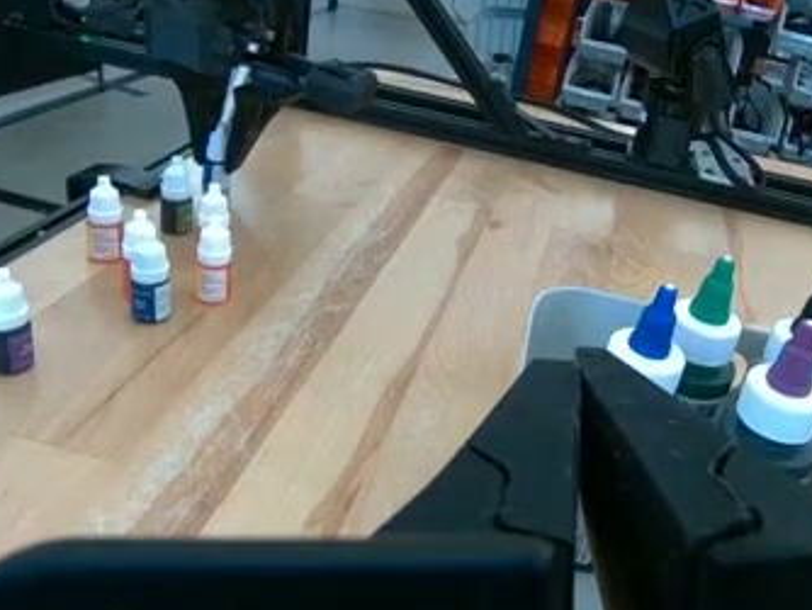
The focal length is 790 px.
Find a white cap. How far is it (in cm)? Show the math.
Pixel: (3, 307)
Endpoints: (4, 268), (4, 329)
Apparent span = 329 - 268 = 61 px
True span ≈ 2.6 cm
Distance = focal length * true span / apparent span = 790 * 2.6 / 61 = 33.7 cm
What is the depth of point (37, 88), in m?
2.802
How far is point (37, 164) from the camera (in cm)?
233.2
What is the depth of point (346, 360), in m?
0.404
